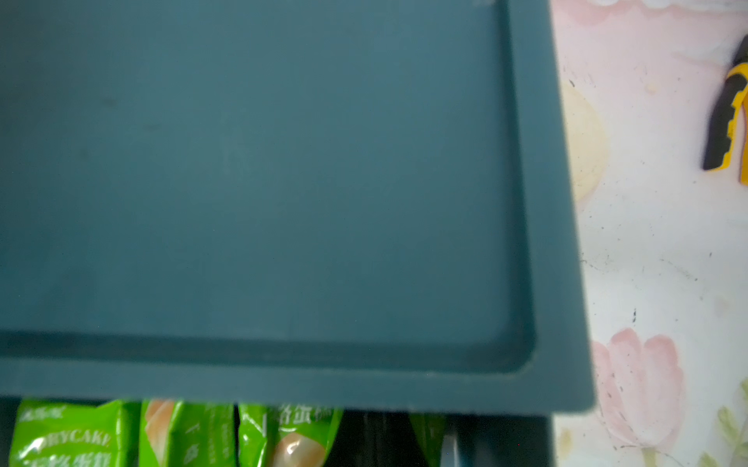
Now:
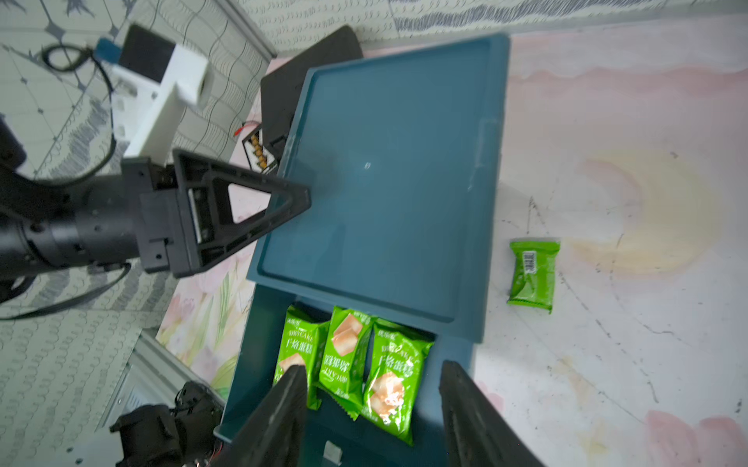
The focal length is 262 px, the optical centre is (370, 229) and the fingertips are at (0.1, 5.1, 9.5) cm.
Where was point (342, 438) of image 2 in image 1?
out of view
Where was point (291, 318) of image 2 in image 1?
[35, 409]
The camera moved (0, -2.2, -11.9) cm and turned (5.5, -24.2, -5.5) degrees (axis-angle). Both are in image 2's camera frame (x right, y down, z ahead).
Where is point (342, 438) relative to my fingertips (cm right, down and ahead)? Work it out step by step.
Same point in image 1: out of view, so can't triangulate
Estimated depth ~ 22.1 cm
Right of the camera ~ -2.3 cm
Down from the camera ~ 16.5 cm
Offset = (right, down, depth) - fingertips = (-2.3, 16.5, 22.1) - (0.1, 5.1, 9.5) = (-2.4, 11.4, 12.6) cm
Is that point where the fingertips would close? no
